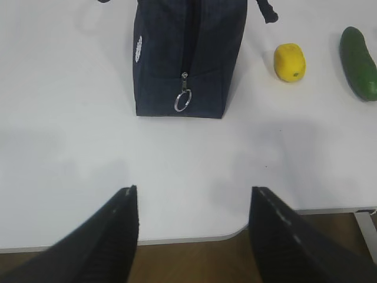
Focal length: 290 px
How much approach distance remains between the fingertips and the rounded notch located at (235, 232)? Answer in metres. 0.177 metres
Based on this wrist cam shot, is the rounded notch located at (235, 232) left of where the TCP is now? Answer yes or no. no
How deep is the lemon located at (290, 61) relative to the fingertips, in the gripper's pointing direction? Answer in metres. 0.373 metres
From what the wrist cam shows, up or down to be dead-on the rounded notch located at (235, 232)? down
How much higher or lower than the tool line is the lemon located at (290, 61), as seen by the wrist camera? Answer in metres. up: 0.011 metres
